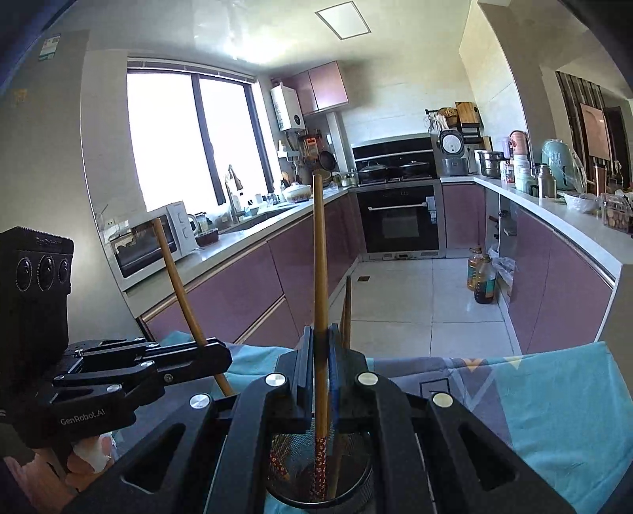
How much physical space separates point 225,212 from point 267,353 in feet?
4.535

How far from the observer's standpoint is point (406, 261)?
7.869 feet

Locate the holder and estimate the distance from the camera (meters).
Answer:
(285,455), 0.216 meters

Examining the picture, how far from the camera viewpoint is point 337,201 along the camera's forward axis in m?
2.186

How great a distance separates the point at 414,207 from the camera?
217.3 cm

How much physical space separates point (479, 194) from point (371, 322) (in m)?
1.564

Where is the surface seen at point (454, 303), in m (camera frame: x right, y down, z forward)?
(0.991, 0.218, 1.567)

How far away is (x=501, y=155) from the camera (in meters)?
1.335

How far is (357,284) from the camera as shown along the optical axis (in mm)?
2213

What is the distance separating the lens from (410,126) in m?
2.275

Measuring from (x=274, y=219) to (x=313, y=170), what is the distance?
1.698 m

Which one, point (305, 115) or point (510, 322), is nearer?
point (510, 322)

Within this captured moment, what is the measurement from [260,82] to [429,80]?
1893 millimetres

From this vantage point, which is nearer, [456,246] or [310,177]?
[456,246]

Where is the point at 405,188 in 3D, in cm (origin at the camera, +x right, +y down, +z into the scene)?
(83.1, -81.7, 211.9)

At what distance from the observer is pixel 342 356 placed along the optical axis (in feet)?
0.291

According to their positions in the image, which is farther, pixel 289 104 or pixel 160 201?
pixel 289 104

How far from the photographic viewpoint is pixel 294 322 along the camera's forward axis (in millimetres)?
1405
